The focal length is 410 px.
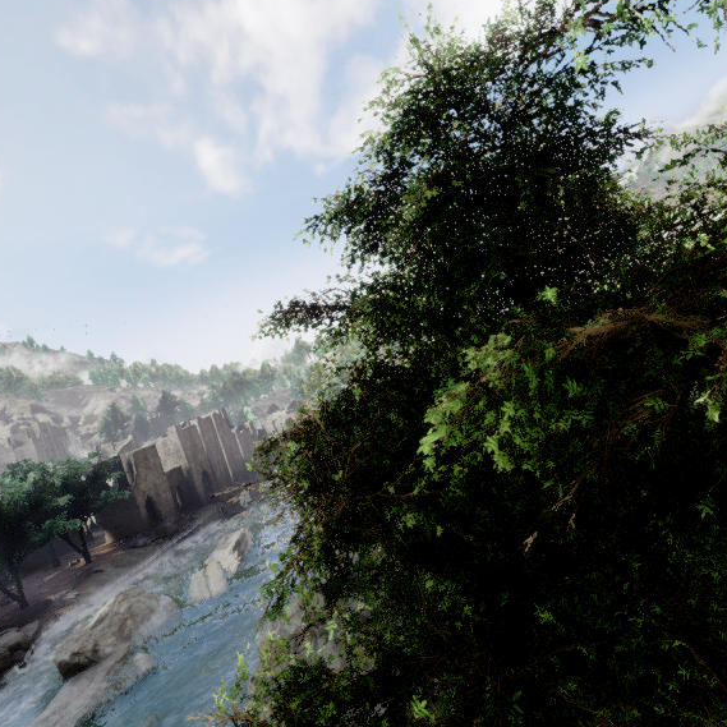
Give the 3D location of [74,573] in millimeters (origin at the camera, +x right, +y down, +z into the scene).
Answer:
(-29666, 21553, 42515)

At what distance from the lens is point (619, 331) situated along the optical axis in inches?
93.5

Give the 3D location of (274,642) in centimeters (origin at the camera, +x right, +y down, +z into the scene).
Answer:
(-363, 1140, 1669)

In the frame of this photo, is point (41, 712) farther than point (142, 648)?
No

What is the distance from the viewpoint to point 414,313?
6362 mm

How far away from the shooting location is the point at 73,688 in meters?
22.4

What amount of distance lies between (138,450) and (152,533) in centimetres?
1055

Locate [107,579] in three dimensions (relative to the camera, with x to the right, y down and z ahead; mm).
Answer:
(-25018, 21172, 40447)

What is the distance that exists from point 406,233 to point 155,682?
28.6 meters

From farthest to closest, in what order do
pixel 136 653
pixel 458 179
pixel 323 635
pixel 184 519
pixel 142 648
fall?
pixel 184 519
pixel 142 648
pixel 136 653
pixel 323 635
pixel 458 179

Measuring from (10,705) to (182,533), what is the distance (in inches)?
1046

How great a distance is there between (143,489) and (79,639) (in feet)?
94.8

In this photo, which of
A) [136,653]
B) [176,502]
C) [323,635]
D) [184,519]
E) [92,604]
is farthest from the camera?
[176,502]

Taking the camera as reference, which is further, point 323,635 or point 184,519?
point 184,519

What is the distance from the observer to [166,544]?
4768 cm

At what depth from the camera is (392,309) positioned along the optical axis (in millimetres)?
6190

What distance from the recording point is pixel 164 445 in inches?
2439

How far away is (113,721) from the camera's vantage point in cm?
2082

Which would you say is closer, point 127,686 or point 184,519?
point 127,686

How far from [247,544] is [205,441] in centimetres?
3001

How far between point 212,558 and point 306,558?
3951 centimetres

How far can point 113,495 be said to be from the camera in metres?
46.5

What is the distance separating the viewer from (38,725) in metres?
20.3
